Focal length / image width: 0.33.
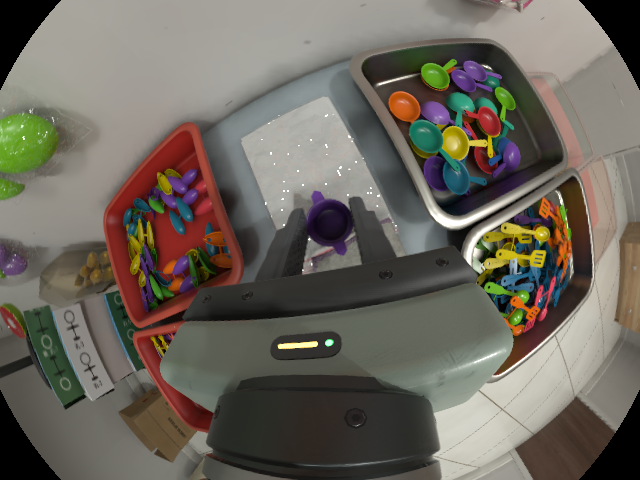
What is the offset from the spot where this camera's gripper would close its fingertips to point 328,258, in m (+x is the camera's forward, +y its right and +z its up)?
(0.034, 0.002, -0.041)

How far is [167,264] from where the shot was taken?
268 millimetres

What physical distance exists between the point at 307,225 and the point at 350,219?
3.7cm

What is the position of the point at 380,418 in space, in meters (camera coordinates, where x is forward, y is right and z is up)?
(0.027, 0.011, -0.032)

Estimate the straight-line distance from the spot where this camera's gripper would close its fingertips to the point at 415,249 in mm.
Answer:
115

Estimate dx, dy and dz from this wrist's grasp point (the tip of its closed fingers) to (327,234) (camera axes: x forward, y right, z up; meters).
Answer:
(0.012, 0.000, -0.017)

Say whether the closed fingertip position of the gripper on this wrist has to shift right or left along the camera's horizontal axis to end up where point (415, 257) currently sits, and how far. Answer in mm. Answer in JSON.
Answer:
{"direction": "right", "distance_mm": 27}

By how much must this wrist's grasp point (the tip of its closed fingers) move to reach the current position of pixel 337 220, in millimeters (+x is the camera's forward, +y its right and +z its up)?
(10, 9, -4)

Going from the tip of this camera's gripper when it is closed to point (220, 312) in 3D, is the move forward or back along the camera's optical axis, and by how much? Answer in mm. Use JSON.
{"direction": "back", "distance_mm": 115}

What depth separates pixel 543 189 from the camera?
0.150 m

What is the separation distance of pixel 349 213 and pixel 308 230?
0.037 meters

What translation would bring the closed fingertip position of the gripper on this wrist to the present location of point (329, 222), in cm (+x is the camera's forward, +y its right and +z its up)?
(1.1, 0.1, -0.6)

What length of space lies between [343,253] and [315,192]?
0.186 ft

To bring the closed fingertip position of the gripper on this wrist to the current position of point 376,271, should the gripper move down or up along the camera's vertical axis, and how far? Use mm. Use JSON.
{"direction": "down", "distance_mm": 32}

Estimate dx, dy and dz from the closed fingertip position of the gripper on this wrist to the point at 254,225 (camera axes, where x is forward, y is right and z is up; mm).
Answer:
(68, -88, -4)

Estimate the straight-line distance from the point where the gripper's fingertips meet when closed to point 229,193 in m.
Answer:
0.149

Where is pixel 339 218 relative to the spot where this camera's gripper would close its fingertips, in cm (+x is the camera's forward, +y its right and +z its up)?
(0.9, 1.1, -0.2)

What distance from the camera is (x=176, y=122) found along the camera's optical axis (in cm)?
21.0

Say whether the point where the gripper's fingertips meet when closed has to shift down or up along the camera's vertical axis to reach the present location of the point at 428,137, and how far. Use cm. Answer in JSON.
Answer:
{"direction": "up", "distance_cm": 9.5}

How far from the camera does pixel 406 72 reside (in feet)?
0.671
